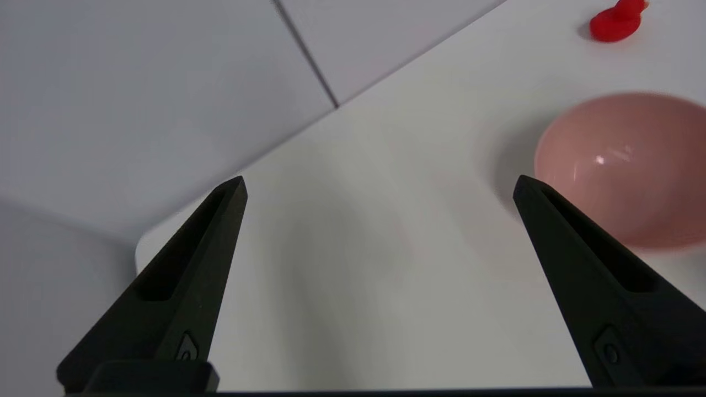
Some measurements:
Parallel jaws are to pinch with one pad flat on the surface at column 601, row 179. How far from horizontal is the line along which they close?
78 degrees

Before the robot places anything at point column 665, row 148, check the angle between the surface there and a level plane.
50 degrees

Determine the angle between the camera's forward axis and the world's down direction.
33 degrees

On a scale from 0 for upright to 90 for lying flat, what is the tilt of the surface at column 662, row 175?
57 degrees

